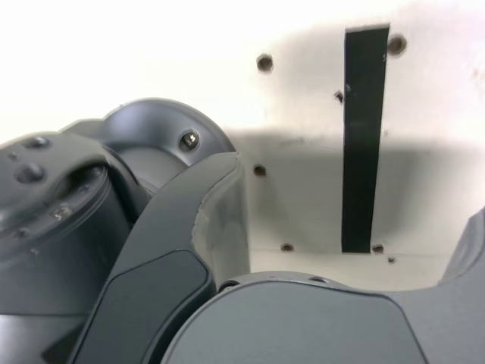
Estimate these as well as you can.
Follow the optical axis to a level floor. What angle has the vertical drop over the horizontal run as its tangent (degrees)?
55 degrees
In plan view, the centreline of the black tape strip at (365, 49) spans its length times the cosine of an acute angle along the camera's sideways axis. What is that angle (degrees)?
81 degrees
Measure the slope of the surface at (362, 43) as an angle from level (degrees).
0 degrees
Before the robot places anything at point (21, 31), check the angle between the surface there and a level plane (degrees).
0 degrees
